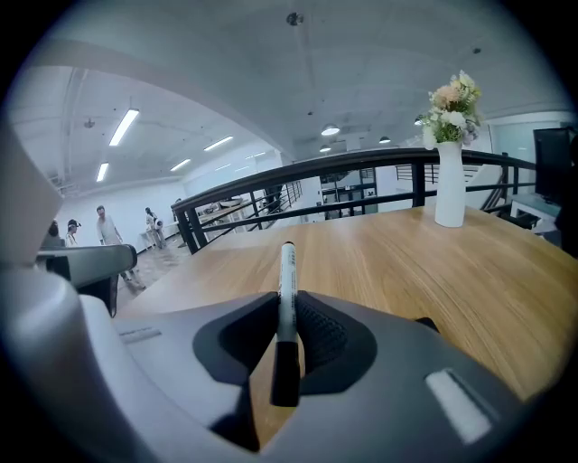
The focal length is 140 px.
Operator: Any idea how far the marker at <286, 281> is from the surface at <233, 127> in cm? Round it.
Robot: 482 cm
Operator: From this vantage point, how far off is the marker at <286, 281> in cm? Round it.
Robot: 12 cm
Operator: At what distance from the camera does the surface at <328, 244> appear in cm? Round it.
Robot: 37 cm
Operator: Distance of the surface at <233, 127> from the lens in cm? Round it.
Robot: 346 cm
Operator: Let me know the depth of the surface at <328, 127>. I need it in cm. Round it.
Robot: 312 cm
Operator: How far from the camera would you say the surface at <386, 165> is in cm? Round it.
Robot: 54 cm
